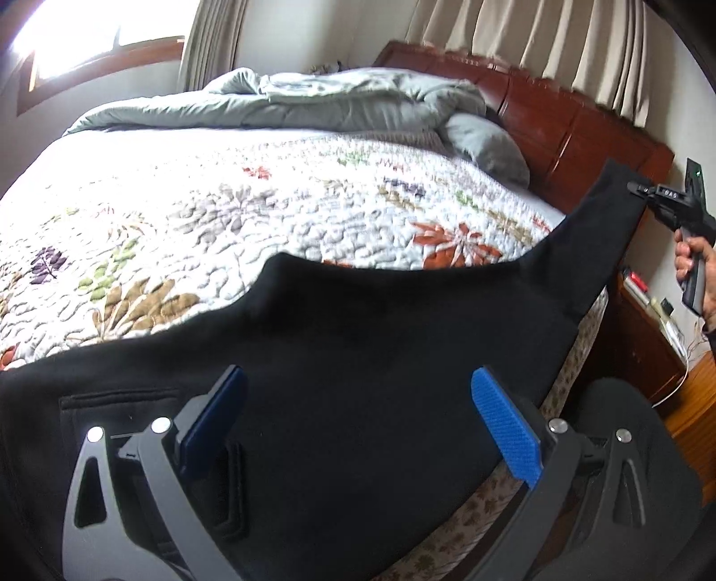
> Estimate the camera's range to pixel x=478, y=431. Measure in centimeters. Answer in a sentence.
The estimated depth of pixel x=478, y=431 from the camera is 15.3 cm.
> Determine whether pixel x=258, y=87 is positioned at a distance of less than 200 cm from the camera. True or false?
true
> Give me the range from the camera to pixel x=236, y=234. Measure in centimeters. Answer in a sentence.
In camera coordinates, pixel x=236, y=234 has a depth of 29.1 cm.
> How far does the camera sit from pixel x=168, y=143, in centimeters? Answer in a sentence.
Pixel x=168, y=143 sits 57.3 cm from the camera.
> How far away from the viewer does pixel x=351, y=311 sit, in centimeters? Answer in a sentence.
Relative to the camera, pixel x=351, y=311 sits at a depth of 20.6 cm.
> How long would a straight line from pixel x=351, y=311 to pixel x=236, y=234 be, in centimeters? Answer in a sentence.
The distance separating pixel x=351, y=311 and pixel x=236, y=234 is roughly 17.9 cm.
